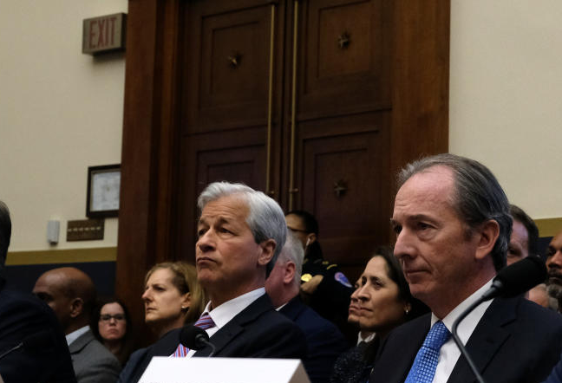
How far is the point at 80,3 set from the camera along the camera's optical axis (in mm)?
6915

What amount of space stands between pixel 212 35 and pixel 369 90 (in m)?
1.19

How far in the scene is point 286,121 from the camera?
6.06 metres

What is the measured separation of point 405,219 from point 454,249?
14 cm

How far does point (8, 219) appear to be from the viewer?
3.77m

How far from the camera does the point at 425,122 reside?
5.40m

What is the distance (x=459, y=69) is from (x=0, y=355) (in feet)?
10.4

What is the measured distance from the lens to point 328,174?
234 inches

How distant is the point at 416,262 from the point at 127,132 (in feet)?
14.1

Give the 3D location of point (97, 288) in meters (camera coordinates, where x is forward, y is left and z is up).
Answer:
(6.60, 1.14, -0.61)

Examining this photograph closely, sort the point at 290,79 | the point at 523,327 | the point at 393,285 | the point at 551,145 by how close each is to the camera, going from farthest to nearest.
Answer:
1. the point at 290,79
2. the point at 551,145
3. the point at 393,285
4. the point at 523,327

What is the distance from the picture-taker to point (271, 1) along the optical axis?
6152mm

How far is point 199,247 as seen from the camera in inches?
126

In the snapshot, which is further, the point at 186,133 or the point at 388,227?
the point at 186,133

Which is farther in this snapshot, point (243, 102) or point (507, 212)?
point (243, 102)

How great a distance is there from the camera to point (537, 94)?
510 centimetres

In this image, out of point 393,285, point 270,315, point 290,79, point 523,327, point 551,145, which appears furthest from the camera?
point 290,79

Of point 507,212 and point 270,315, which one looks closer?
point 507,212

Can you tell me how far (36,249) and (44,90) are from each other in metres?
1.04

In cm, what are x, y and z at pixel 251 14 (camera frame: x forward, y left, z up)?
(630, 17, 105)

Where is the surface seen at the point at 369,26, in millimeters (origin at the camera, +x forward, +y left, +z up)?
(5828, -487, 904)

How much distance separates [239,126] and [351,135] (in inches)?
29.7

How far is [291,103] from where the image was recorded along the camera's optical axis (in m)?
6.06
